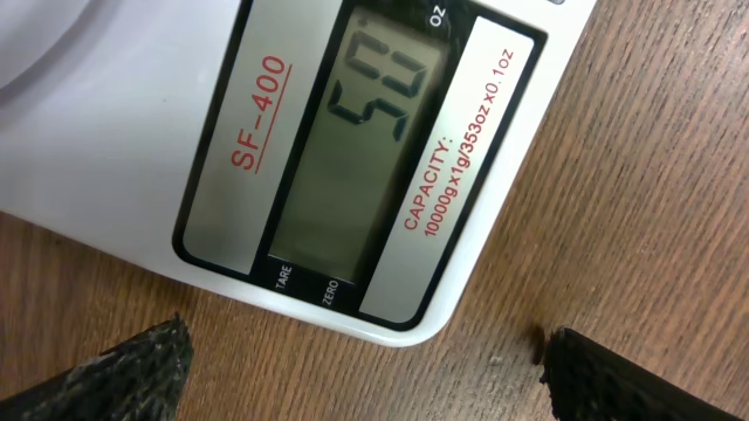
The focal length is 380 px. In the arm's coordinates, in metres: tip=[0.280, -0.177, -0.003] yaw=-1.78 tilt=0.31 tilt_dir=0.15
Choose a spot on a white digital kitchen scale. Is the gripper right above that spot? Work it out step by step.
White digital kitchen scale: at (279, 156)
Where the gripper would land: (374, 332)
Offset right in the picture: about -0.016 m
Offset up in the picture: about 0.047 m
Picture right, in the arm's axes = (cos(yaw), sin(yaw)) = (cos(-1.78), sin(-1.78)) = (-0.208, -0.978)
Picture up, in the arm's axes = (-sin(yaw), cos(yaw)) = (0.978, -0.208)
Move = offset right * picture right + offset up * picture up = -0.016 * (-0.208, -0.978) + 0.047 * (0.978, -0.208) = (0.049, 0.006) m
New position = tip + move = (0.280, -0.177) + (0.049, 0.006) = (0.329, -0.171) m
Length of the move = sqrt(0.049^2 + 0.006^2) = 0.049 m
Lined up (within 0.02 m)? 0.049 >= 0.02, so no
